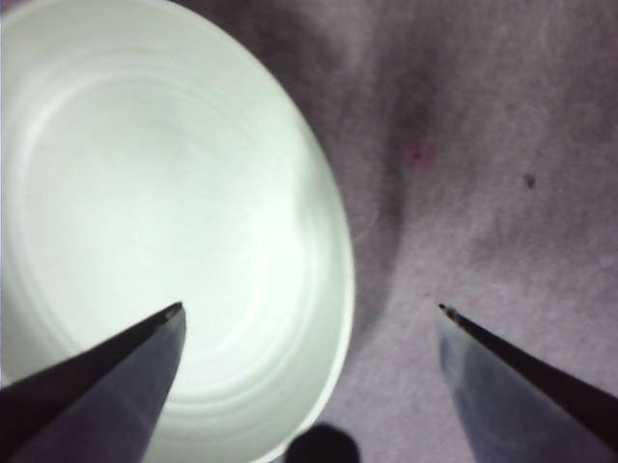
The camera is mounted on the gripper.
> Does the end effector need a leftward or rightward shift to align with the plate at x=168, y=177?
left
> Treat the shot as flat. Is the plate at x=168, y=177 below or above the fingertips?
Above.
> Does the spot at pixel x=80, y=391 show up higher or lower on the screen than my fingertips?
Lower.
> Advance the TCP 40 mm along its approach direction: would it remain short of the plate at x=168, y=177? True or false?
True.
